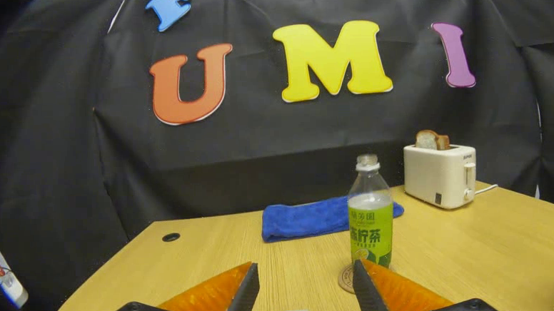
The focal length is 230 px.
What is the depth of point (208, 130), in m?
0.643
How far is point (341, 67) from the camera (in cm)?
61.9
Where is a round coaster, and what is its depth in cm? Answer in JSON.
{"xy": [347, 272], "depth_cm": 32.2}
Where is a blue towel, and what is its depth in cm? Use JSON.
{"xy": [318, 218], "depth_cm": 52.9}
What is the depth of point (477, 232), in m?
0.337
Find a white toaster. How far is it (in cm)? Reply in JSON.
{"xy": [438, 170], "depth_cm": 46.3}
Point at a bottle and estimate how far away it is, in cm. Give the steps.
Pixel: (369, 195)
Edges: (348, 210), (392, 210)
Apparent size = 392 − 348 = 44 px
Real size ≈ 5.1 cm
Distance = focal length × real size / apparent size = 230 × 5.1 / 44 = 26.7 cm
